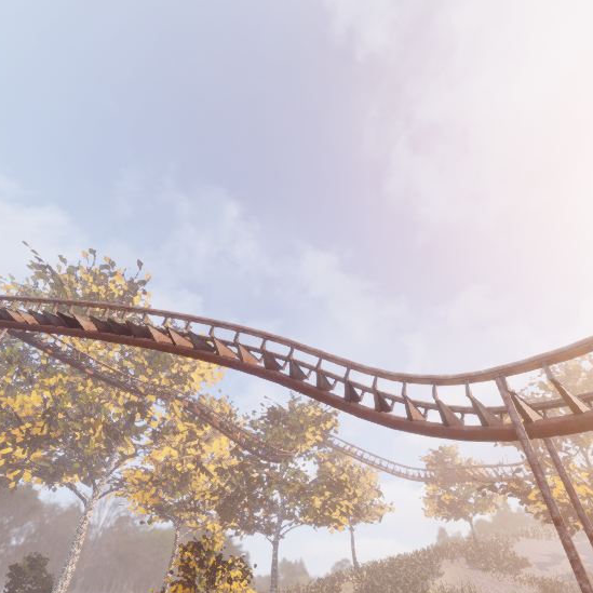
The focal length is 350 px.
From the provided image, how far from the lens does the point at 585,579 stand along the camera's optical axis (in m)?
4.98

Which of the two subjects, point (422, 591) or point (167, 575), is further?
point (167, 575)

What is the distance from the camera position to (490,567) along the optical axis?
36.6 meters

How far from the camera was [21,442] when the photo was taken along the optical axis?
3587cm

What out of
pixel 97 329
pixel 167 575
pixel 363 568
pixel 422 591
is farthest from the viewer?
pixel 363 568

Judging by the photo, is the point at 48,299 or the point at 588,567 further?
the point at 588,567

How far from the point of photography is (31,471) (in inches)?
1517

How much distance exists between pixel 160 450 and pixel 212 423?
7.54 metres

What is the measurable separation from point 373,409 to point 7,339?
55978 mm

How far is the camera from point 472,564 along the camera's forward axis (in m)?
39.6

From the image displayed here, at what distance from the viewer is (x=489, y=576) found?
116ft

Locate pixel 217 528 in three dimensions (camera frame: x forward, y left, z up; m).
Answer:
(43.58, 9.85, -29.13)

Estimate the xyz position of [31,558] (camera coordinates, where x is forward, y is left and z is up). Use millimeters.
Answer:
(32117, 24195, -24089)

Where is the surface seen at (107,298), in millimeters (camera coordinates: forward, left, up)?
(47850, 26022, -447)

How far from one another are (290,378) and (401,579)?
40.0 m

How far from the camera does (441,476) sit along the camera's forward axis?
44.9m

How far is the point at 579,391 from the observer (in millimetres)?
20727

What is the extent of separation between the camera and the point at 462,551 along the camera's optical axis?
43350 millimetres

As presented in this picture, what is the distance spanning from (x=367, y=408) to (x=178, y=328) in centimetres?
4948

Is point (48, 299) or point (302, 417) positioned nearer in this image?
point (48, 299)

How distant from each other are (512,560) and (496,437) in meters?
42.8

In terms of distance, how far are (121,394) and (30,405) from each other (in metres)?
13.2

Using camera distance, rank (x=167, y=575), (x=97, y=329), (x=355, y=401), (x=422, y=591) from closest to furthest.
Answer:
(x=355, y=401) → (x=97, y=329) → (x=422, y=591) → (x=167, y=575)
